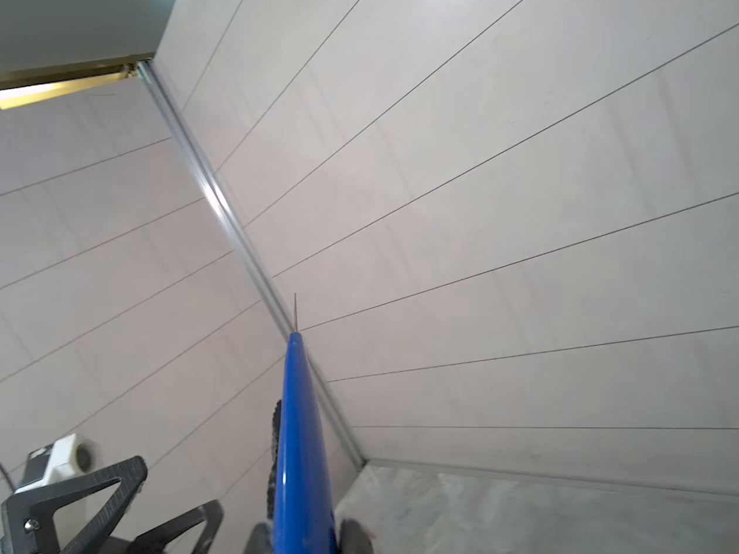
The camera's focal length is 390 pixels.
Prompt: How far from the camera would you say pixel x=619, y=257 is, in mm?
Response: 514

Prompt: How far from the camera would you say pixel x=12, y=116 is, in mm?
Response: 602

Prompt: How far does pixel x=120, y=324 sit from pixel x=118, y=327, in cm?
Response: 0.5

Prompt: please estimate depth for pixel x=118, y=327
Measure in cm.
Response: 64.3

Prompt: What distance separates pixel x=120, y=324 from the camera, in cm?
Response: 64.6

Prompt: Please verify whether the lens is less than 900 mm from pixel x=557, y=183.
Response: Yes.

